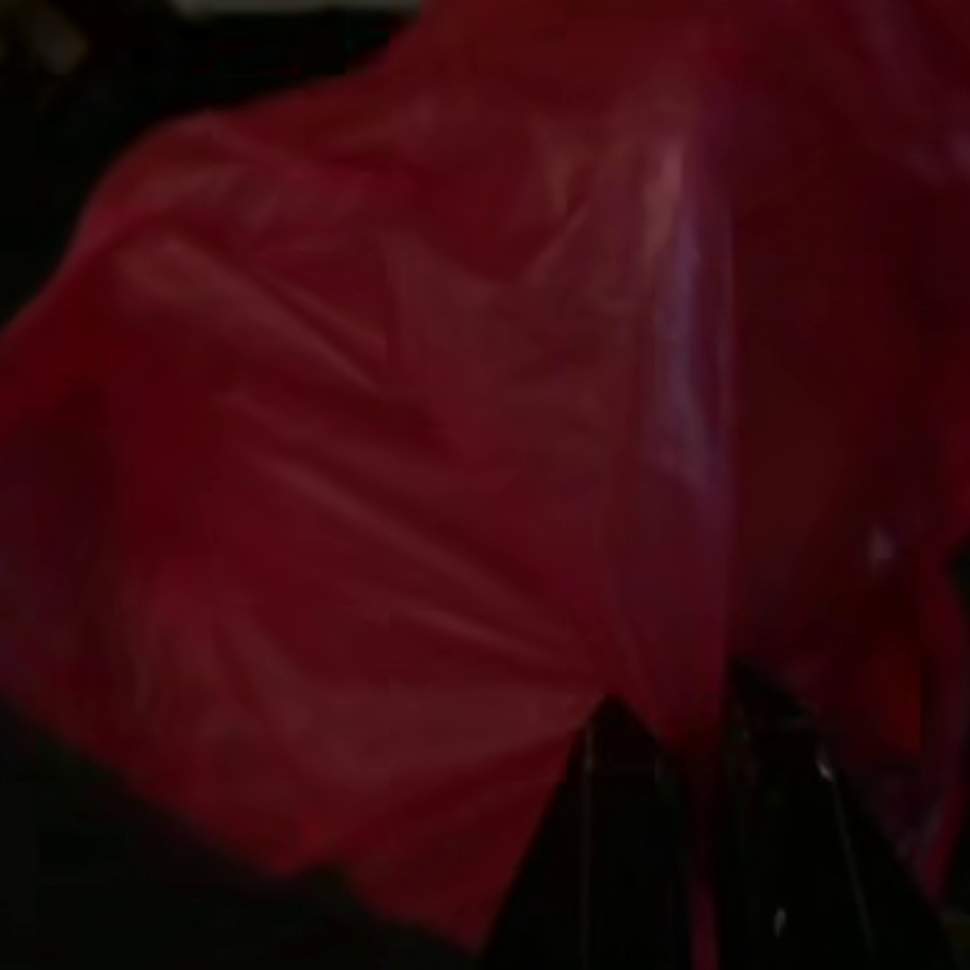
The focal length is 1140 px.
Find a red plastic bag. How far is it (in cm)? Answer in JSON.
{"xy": [490, 382], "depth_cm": 11.3}
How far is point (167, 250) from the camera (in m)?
0.147
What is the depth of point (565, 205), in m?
0.110
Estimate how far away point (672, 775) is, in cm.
9.1
